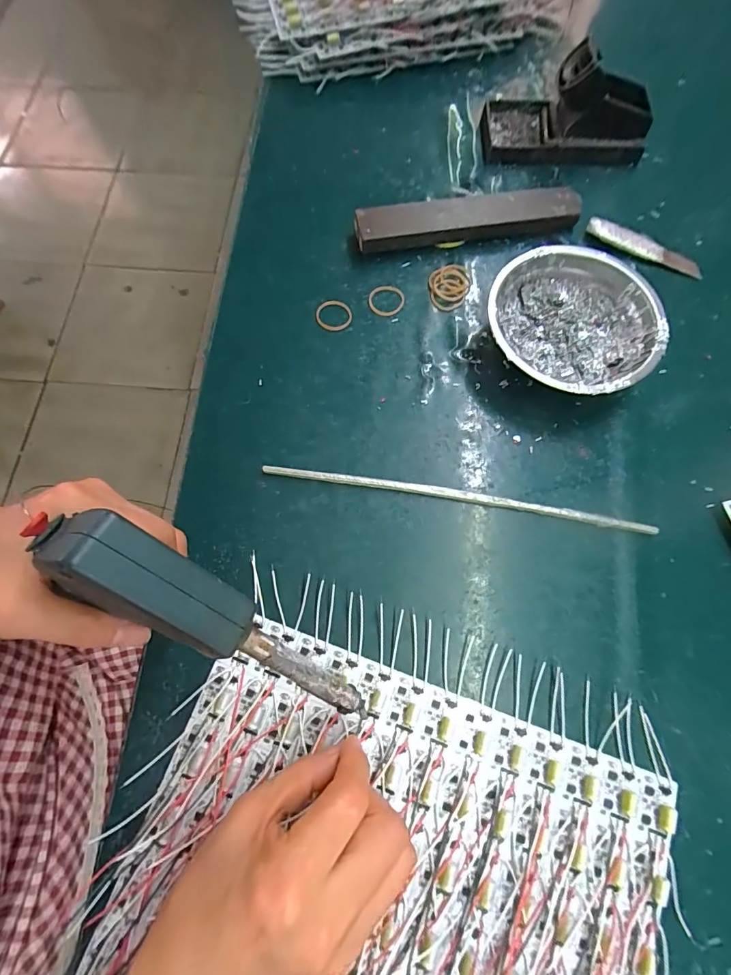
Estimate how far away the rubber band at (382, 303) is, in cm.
35.6
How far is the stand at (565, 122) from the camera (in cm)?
37.9
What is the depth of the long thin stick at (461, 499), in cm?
30.3
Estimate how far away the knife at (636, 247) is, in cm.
36.6
